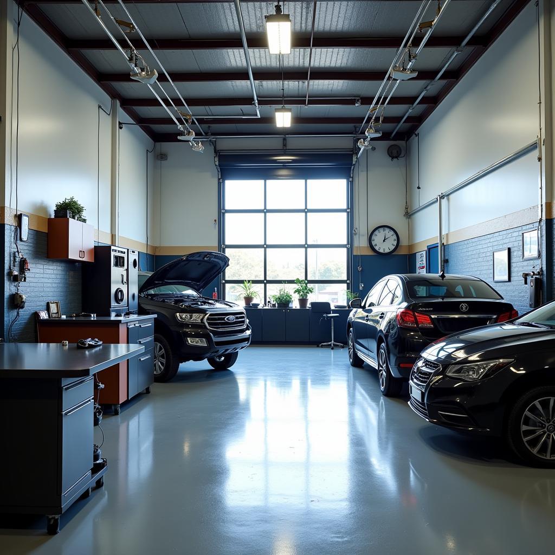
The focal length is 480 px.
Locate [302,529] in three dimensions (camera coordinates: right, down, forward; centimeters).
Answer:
(13, 129, 244)

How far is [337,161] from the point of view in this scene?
12.0 m

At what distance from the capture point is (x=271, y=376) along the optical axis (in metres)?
7.09

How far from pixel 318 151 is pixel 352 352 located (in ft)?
20.0

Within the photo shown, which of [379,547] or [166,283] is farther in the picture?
[166,283]

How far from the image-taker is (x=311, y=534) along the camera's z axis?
239 cm

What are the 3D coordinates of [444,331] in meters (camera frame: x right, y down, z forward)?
(1.70, 0.55, 4.88)

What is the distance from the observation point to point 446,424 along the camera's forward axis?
11.3ft

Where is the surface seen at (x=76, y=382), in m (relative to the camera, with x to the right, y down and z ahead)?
(-1.12, 0.58, 2.66)

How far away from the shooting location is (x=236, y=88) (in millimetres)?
9453

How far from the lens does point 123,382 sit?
5.02 metres

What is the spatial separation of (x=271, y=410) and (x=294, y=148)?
8.62 metres

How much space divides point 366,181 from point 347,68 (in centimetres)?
406

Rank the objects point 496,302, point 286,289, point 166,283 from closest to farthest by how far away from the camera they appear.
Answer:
1. point 496,302
2. point 166,283
3. point 286,289

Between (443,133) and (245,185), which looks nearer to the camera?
(443,133)

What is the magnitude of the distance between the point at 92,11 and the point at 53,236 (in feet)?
9.17

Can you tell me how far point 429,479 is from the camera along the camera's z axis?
308 cm

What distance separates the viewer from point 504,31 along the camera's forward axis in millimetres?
7004

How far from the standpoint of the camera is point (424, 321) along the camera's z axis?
4926 millimetres

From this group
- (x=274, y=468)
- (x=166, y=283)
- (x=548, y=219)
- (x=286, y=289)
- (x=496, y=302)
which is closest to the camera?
(x=274, y=468)

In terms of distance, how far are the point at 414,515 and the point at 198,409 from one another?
2.91 metres

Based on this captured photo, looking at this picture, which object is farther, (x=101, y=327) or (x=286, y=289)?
(x=286, y=289)

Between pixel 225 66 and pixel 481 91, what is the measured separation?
14.4 feet
